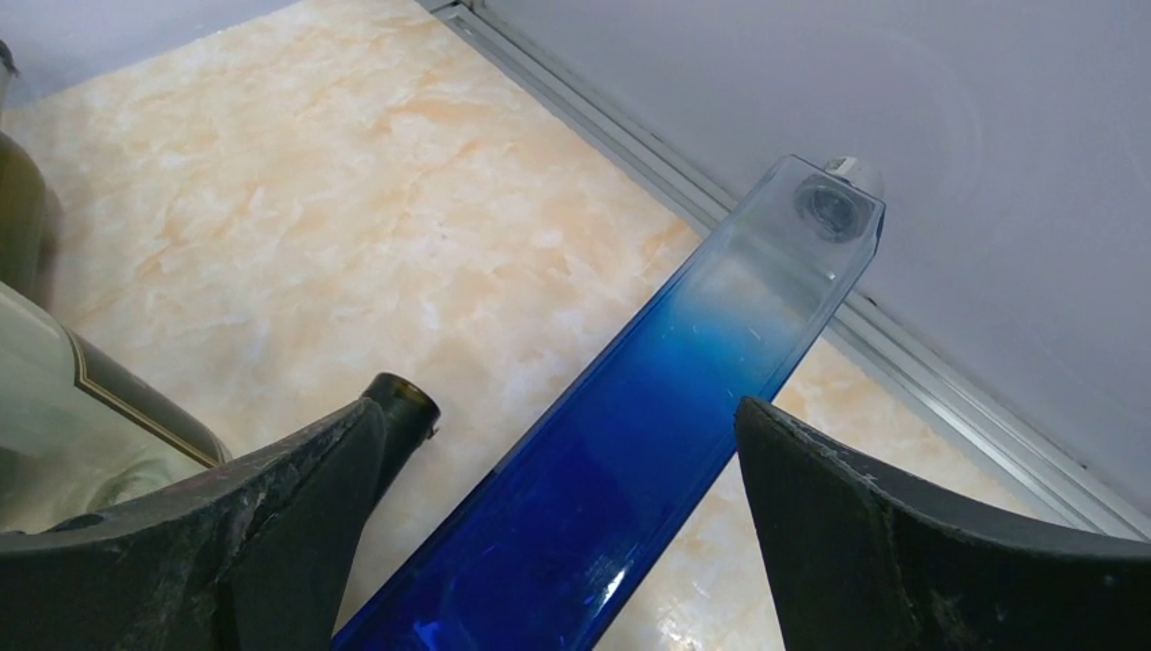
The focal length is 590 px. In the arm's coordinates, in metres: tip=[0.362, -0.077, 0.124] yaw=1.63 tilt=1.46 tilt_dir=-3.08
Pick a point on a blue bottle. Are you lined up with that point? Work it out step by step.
Blue bottle: at (521, 577)
Going straight down, the gripper lands at: (564, 480)
Error right in the picture: about -0.013 m
Error up in the picture: about -0.029 m
Picture right, in the arm's axes = (cos(yaw), sin(yaw)) = (cos(1.63), sin(1.63)) = (-0.059, 0.998)
Picture up, in the arm's axes = (-sin(yaw), cos(yaw)) = (-0.998, -0.059)
Move = error right * picture right + error up * picture up = -0.013 * (-0.059, 0.998) + (-0.029) * (-0.998, -0.059) = (0.030, -0.011) m
Target = tip + move = (0.362, -0.077) + (0.030, -0.011) = (0.392, -0.088) m
Length of the move = sqrt(0.030^2 + (-0.011)^2) = 0.032 m
Lined up (within 0.02 m)? 0.032 >= 0.02, so no
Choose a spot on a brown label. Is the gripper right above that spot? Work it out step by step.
Brown label: at (106, 380)
Going straight down, the gripper lands at: (564, 480)
Error right in the picture: about -0.132 m
Error up in the picture: about 0.016 m
Picture right, in the arm's axes = (cos(yaw), sin(yaw)) = (cos(1.63), sin(1.63)) = (-0.059, 0.998)
Picture up, in the arm's axes = (-sin(yaw), cos(yaw)) = (-0.998, -0.059)
Move = error right * picture right + error up * picture up = -0.132 * (-0.059, 0.998) + 0.016 * (-0.998, -0.059) = (-0.008, -0.133) m
Target = tip + move = (0.362, -0.077) + (-0.008, -0.133) = (0.354, -0.210) m
Length of the move = sqrt((-0.008)^2 + (-0.133)^2) = 0.133 m
Lined up (within 0.02 m)? 0.133 >= 0.02, so no
